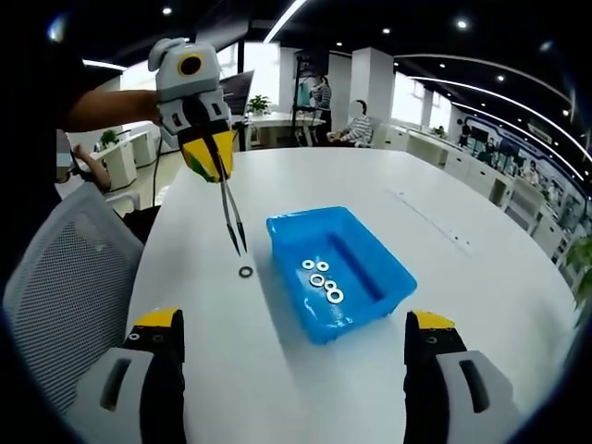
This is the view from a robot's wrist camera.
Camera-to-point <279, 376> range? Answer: 14.0 centimetres
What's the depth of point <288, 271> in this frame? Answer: 20.3 centimetres
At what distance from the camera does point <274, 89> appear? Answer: 339.9 centimetres
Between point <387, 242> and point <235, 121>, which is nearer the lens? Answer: point <387, 242>
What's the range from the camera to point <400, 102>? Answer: 372.7 centimetres
